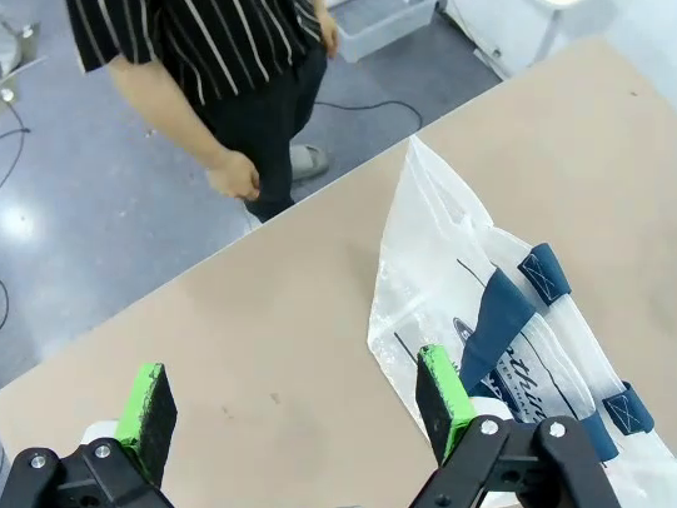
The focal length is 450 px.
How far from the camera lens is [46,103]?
1.76m

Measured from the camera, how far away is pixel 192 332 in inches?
20.19

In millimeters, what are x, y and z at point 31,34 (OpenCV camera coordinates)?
(-1701, -1228, 1907)

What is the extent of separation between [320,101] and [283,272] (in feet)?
4.26

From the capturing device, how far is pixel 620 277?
53.0 centimetres

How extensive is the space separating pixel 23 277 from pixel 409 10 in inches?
75.10

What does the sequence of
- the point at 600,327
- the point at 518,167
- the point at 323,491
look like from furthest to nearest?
1. the point at 518,167
2. the point at 600,327
3. the point at 323,491

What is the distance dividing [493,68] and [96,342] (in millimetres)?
1781

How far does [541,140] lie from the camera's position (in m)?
0.60

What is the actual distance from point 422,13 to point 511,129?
143.4cm

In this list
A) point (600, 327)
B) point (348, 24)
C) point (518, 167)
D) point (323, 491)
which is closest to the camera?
point (323, 491)

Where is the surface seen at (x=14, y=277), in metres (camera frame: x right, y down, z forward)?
(-1.276, 0.100, 1.470)

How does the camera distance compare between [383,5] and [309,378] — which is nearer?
[309,378]

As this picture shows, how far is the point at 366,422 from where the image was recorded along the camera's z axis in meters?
0.48

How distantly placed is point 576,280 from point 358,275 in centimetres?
28.3

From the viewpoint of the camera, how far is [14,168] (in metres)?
1.64

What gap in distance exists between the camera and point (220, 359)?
0.50 metres

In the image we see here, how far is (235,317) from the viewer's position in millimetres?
520

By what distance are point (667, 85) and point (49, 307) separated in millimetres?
2193

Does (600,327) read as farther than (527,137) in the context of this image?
No

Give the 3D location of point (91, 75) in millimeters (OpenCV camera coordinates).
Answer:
(-1160, -844, 1810)

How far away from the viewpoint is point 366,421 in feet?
1.57

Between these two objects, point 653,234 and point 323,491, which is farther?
point 653,234
